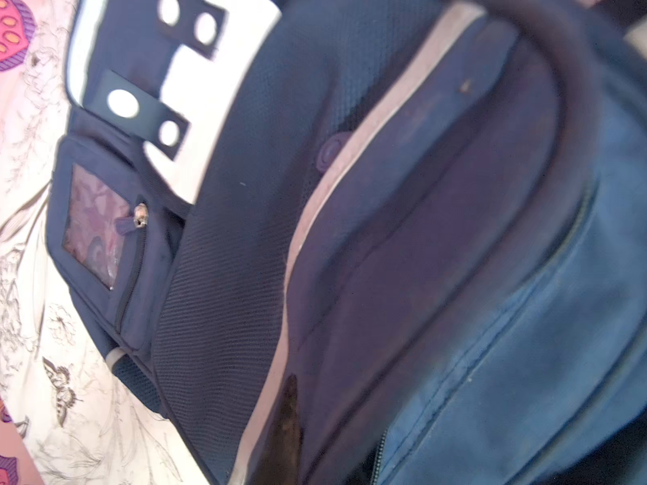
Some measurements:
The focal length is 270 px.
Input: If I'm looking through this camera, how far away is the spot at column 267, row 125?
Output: 13.1 cm
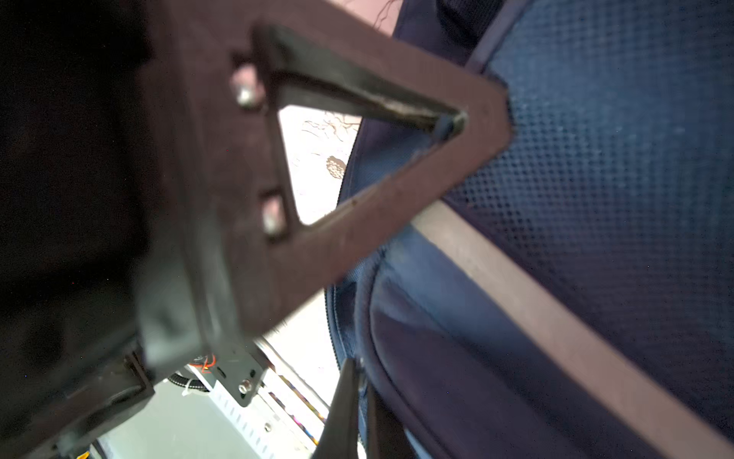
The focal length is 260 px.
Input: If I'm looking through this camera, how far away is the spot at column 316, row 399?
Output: 25.0 cm
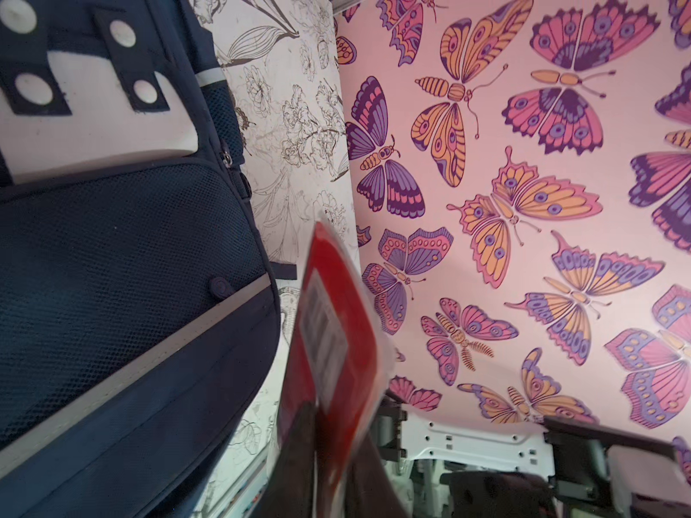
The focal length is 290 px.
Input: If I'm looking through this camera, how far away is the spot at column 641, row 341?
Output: 58.2 cm
